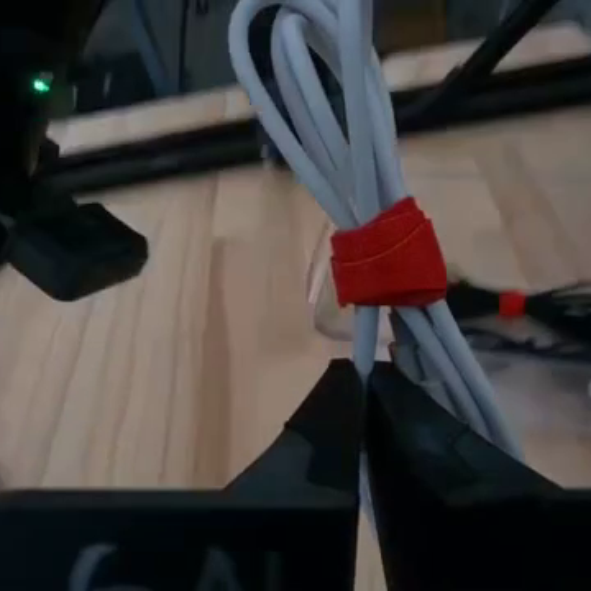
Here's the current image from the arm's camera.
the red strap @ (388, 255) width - 2.0 cm
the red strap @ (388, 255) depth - 9.6 cm
